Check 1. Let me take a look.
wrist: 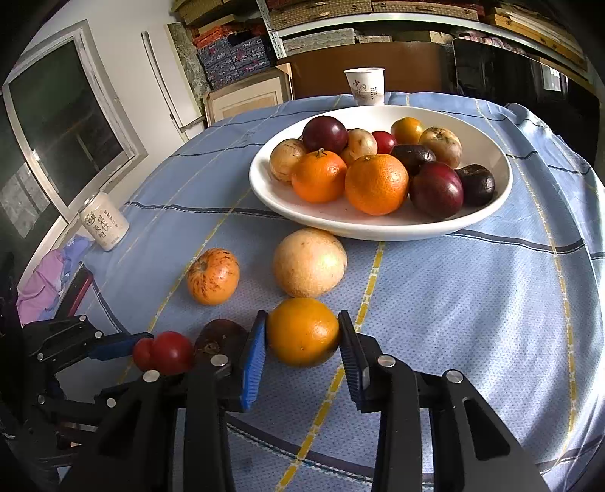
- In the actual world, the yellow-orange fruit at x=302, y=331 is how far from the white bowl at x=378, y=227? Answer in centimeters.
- 6.9 centimetres
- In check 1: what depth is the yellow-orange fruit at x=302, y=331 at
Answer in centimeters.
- 10.3 centimetres
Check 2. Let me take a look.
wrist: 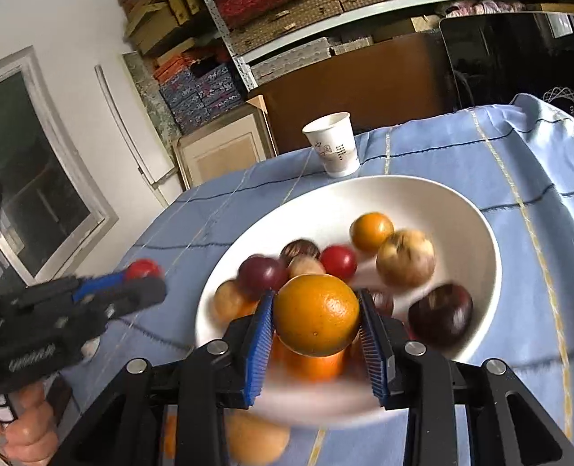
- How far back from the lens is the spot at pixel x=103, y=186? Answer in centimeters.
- 122.1 centimetres
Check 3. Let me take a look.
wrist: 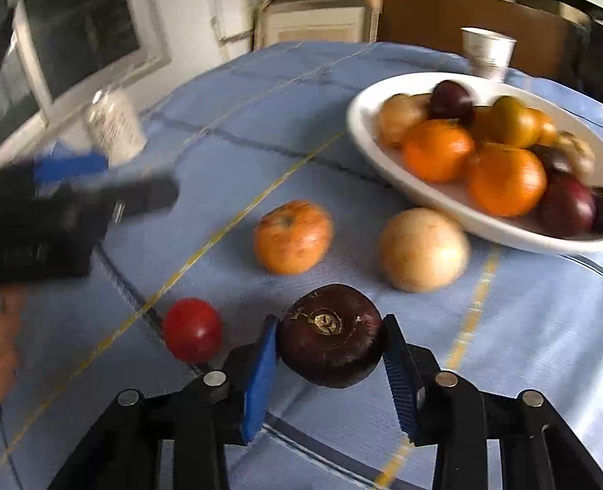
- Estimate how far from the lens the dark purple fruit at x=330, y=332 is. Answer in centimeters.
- 10.8 centimetres
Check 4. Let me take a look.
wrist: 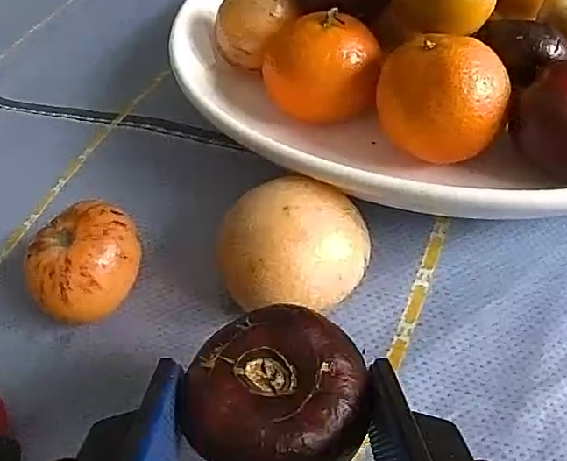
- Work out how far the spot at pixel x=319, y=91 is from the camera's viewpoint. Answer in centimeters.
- 19.1 centimetres
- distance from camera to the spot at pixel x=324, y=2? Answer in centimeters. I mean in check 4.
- 20.4 centimetres
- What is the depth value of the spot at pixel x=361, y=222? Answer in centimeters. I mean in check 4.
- 16.1 centimetres
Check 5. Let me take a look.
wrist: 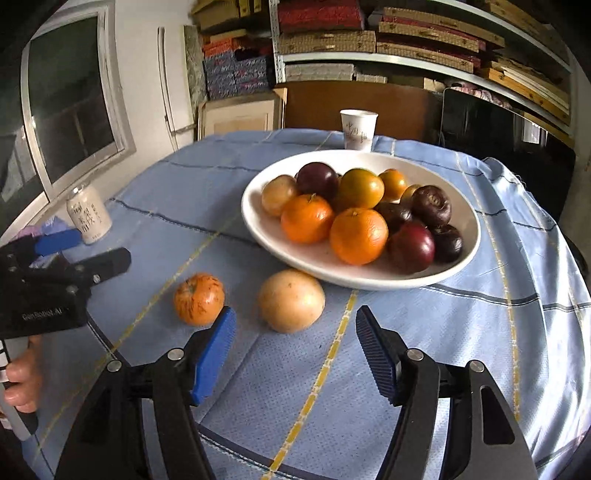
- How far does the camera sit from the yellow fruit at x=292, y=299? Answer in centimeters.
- 14.2 centimetres
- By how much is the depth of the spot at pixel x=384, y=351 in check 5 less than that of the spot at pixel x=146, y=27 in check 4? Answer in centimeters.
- 24.1 centimetres
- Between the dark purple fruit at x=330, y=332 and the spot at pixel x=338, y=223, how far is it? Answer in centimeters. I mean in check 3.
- 9.3 centimetres
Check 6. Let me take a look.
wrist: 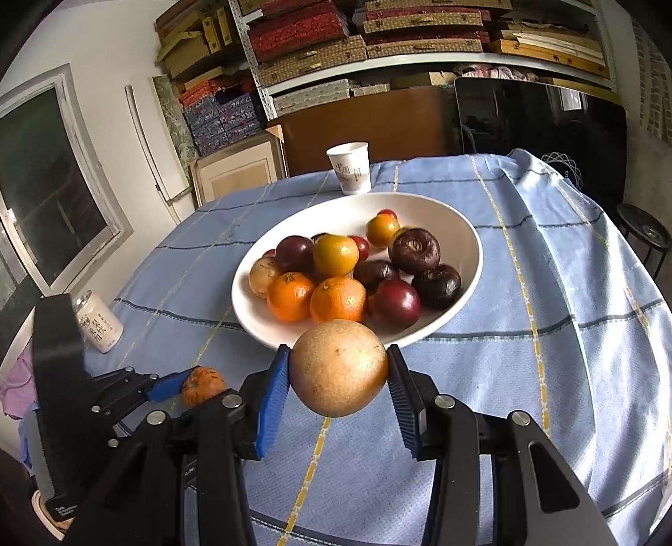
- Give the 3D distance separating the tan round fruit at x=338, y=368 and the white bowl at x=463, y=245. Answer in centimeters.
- 20.2 centimetres
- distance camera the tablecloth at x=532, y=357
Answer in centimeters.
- 15.8 centimetres
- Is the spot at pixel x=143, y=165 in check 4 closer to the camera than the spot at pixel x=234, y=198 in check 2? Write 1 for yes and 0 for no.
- 1
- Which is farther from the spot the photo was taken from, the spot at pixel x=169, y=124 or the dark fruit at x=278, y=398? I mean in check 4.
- the spot at pixel x=169, y=124
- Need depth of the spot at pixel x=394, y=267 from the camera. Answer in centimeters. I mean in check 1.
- 14.8 centimetres
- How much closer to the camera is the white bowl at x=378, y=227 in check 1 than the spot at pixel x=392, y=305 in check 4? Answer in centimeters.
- 4.2 centimetres
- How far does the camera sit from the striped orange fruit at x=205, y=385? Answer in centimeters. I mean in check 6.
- 17.6 centimetres
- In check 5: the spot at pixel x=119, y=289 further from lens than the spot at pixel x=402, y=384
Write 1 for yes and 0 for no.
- 1
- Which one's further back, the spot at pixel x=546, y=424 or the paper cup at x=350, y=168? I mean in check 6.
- the paper cup at x=350, y=168
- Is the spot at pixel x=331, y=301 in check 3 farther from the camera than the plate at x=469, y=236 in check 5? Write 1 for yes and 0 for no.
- 0
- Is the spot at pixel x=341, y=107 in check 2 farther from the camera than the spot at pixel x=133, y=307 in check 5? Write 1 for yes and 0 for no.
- 1
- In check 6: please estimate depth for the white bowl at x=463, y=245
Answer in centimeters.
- 24.4 centimetres
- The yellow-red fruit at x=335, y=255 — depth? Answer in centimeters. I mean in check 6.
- 21.8 centimetres
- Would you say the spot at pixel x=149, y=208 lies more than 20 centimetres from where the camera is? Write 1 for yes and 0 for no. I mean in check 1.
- 1
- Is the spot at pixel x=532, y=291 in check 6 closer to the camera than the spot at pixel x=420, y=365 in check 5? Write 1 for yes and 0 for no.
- 0
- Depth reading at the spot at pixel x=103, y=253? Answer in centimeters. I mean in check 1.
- 29.2 centimetres
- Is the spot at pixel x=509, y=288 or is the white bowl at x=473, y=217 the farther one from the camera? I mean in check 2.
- the white bowl at x=473, y=217
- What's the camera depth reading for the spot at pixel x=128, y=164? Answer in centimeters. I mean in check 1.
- 101.4 centimetres
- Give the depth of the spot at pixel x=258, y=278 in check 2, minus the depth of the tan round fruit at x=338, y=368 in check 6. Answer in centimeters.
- 10.2 centimetres
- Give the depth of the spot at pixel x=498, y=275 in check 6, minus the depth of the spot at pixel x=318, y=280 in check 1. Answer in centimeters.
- 10.2 centimetres
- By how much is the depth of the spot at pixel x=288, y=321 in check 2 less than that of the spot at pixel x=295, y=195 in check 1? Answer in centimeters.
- 9.6 centimetres
